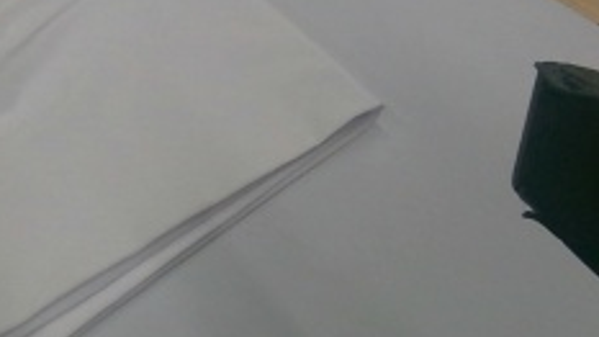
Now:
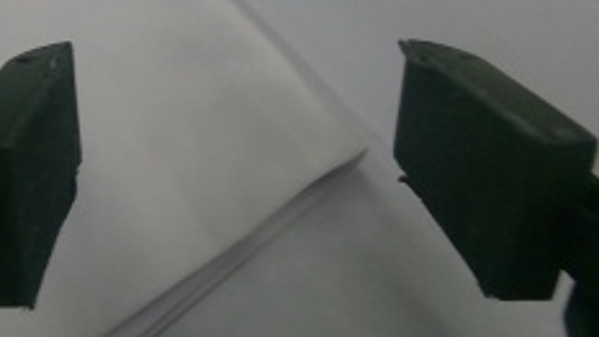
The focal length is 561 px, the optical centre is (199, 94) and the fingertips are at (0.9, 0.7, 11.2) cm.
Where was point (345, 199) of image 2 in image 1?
[371, 139]
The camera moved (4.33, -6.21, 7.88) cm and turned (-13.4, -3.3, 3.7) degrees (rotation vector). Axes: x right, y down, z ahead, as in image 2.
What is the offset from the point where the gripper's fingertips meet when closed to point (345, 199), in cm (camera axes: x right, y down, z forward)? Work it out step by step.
Same point in image 1: (371, 139)
Lens distortion: small
Corrected for the turn = (371, 139) rotated by (13.4, 3.3, -3.7) degrees = (408, -6)
Shift in y = -6 - 199 = -205 px
Pixels from centre = -6 - 94 = -100 px
Depth = (focal length · move down - pixels from centre · move ahead) / shift = (561 · (-6.21) - (-100) · 7.88) / (-205) = (-3483.81 - (-788)) / (-205) = -2695.81 / (-205) = 13.2 cm
Right of the camera = (x - centre x) · depth / focal length = (345 - 199) · 13.2 / 561 = 3.4 cm
Down from the camera = (y - centre y) · depth / focal length = (199 - 94) · 13.2 / 561 = 2.5 cm
Offset = (right, down, depth) - fingertips = (3.4, 2.5, 13.2) - (0.9, 0.7, 11.2) = (2.5, 1.8, 2.0) cm
If I closed now, would that point be between the fingertips? no
